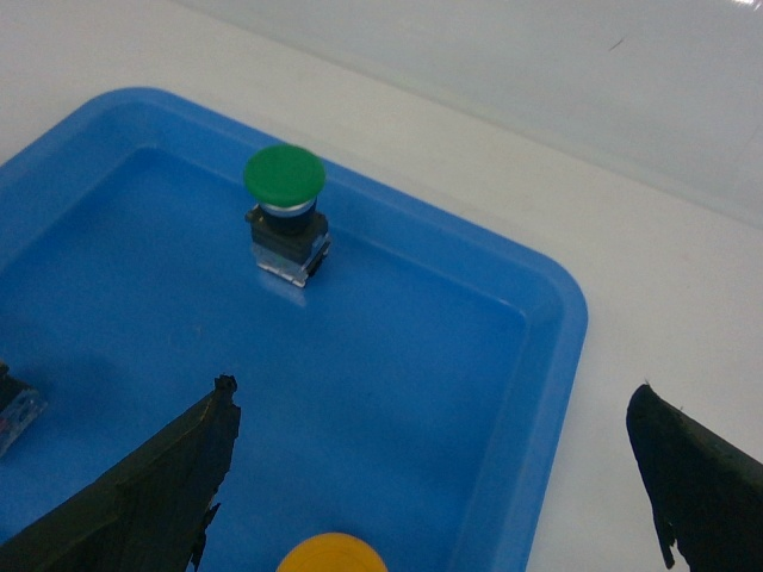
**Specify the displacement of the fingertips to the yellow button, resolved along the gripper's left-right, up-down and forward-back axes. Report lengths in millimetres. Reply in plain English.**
The fingertips need to go 33 mm left, 115 mm down and 39 mm forward.

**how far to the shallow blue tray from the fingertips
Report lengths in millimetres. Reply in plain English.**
Distance is 160 mm.

